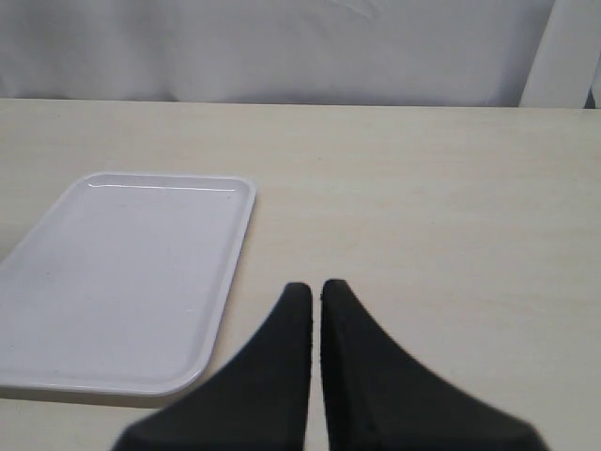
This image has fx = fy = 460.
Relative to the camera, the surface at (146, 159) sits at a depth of 21 inches.
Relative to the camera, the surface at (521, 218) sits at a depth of 18 inches.
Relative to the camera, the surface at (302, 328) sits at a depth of 4 inches.
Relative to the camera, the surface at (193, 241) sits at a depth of 17 inches.
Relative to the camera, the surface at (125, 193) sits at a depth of 19 inches.
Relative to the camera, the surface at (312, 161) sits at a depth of 21 inches.
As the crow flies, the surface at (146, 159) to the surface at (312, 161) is 8 inches.
